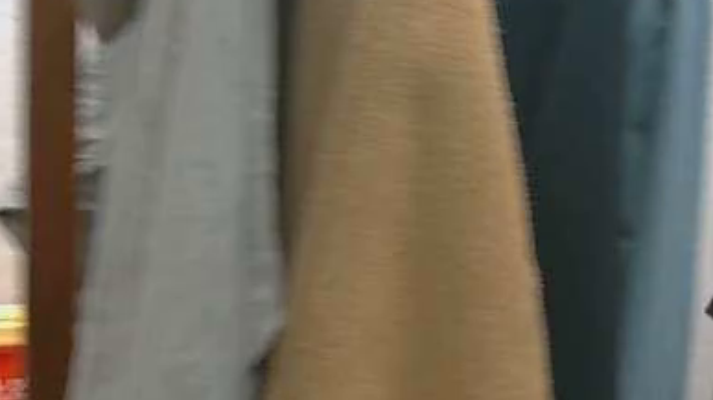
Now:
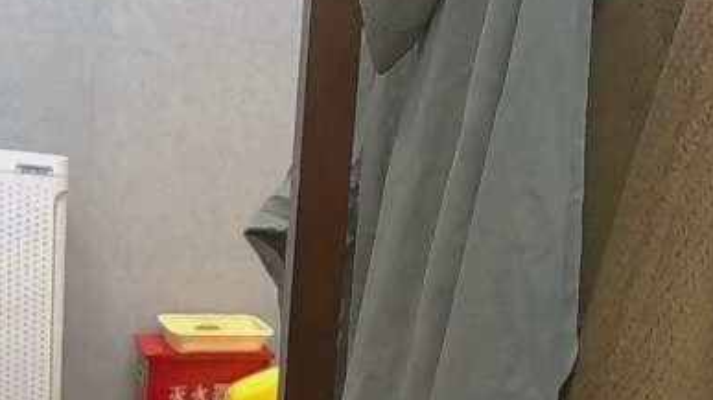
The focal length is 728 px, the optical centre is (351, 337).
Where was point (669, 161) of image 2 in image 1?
[351, 134]
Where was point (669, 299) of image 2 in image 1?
[355, 268]
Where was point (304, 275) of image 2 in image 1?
[41, 253]
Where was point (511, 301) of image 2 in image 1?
[195, 272]
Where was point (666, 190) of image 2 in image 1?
[349, 163]
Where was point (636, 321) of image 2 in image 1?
[326, 290]
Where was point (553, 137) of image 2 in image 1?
[231, 108]
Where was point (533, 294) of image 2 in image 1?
[216, 264]
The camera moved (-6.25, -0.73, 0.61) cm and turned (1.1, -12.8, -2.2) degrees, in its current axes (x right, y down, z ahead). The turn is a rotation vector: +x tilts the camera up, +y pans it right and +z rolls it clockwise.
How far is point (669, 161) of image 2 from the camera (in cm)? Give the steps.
Same point in image 1: (351, 134)
Lens distortion: small
With the camera's turn undone = (351, 134) rotated by (-1.1, 12.8, 2.2) degrees = (524, 147)
Parallax in x = 524 - 669 = -145 px
Pixels from centre = 524 - 351 = 173 px
Depth = (focal length * move right - pixels from centre * move ahead) / parallax = (728 * (-6.25) - 173 * 0.61) / (-145) = (-4550 - 105.53) / (-145) = -4655.53 / (-145) = 32.1 cm
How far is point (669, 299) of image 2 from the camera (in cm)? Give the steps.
Same point in image 1: (355, 268)
Lens distortion: small
With the camera's turn undone = (355, 268) rotated by (-1.1, 12.8, 2.2) degrees = (523, 284)
Parallax in x = 523 - 669 = -146 px
Pixels from centre = 523 - 351 = 172 px
Depth = (focal length * move right - pixels from centre * move ahead) / parallax = (728 * (-6.25) - 172 * 0.61) / (-146) = (-4550 - 104.92) / (-146) = -4654.92 / (-146) = 31.9 cm
